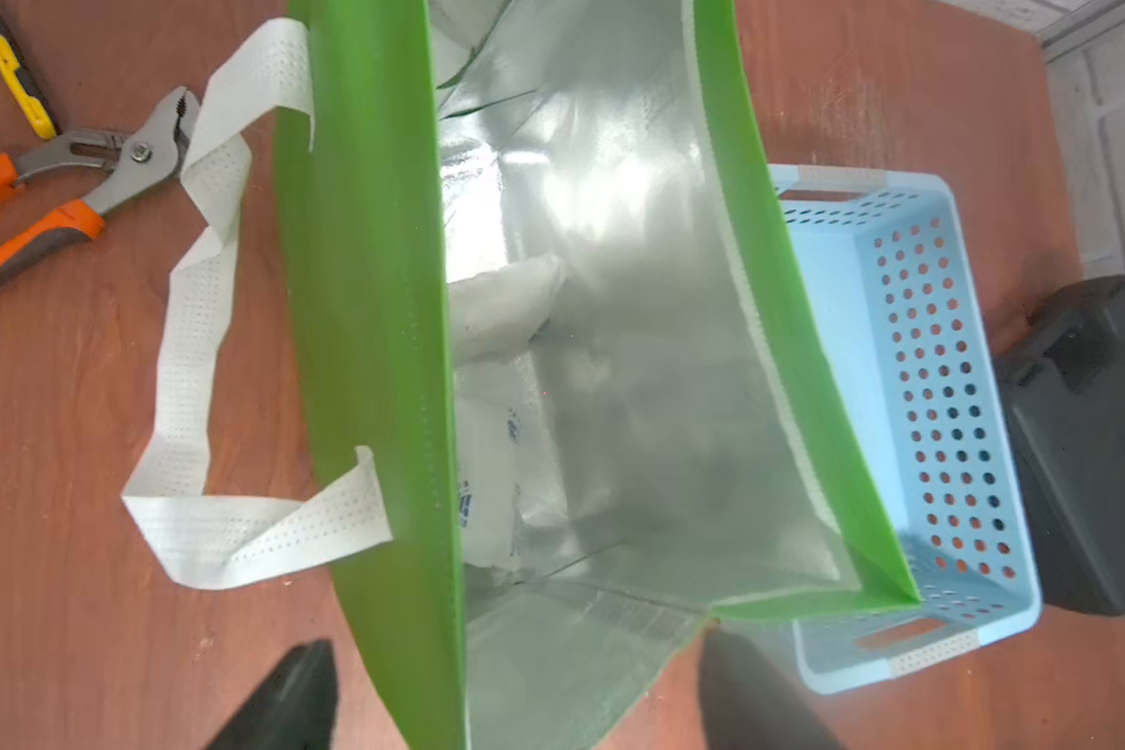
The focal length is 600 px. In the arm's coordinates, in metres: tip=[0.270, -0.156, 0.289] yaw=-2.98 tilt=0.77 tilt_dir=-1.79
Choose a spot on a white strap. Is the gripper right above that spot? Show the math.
White strap: at (222, 542)
Spot straight below the gripper: (360, 526)
Error right in the image: about -0.055 m
Error up in the image: about 0.010 m (measured in the arm's xy plane; from this camera angle, the point appears below the landing spot)
Image right, in the arm's axes = (cos(yaw), sin(yaw)) = (cos(-2.98), sin(-2.98)) = (-0.987, -0.161)
Image up, in the arm's axes = (-sin(yaw), cos(yaw)) = (0.161, -0.987)
Move = error right * image right + error up * image up = -0.055 * (-0.987, -0.161) + 0.010 * (0.161, -0.987) = (0.056, -0.001) m
New position = tip + move = (0.270, -0.156) + (0.056, -0.001) = (0.326, -0.157) m
Distance to move = sqrt(0.056^2 + (-0.001)^2) = 0.056 m
Lined up (within 0.02 m)? 0.056 >= 0.02, so no
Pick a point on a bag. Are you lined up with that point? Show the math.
Bag: at (550, 493)
Spot straight below the gripper: (360, 526)
Error right in the image: about 0.116 m
Error up in the image: about 0.016 m
Image right, in the arm's axes = (cos(yaw), sin(yaw)) = (cos(-2.98), sin(-2.98)) = (-0.987, -0.161)
Image up, in the arm's axes = (-sin(yaw), cos(yaw)) = (0.161, -0.987)
Move = error right * image right + error up * image up = 0.116 * (-0.987, -0.161) + 0.016 * (0.161, -0.987) = (-0.112, -0.034) m
New position = tip + move = (0.270, -0.156) + (-0.112, -0.034) = (0.158, -0.190) m
Distance to move = sqrt((-0.112)^2 + (-0.034)^2) = 0.117 m
Lined up (within 0.02 m)? 0.117 >= 0.02, so no
